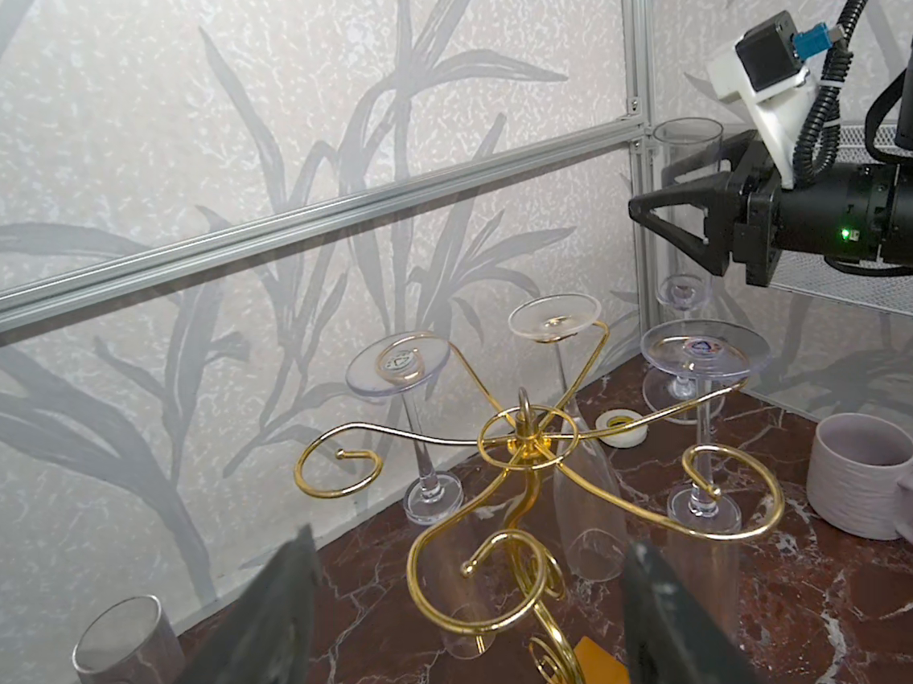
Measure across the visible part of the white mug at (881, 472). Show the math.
Physical size ≈ 11.8 cm
Opposite edges: (869, 537), (891, 423)
Size in pixels = √((891 - 869)² + (537 - 423)²) = 116 px
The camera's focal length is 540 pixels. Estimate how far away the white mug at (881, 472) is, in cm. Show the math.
Depth = focal length × physical size / size in pixels = 540 × 11.8 / 116 = 54.9 cm
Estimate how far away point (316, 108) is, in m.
0.64
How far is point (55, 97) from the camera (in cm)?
50.7
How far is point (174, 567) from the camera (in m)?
0.64
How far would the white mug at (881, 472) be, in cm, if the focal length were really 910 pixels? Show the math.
Depth = focal length × physical size / size in pixels = 910 × 11.8 / 116 = 92.6 cm
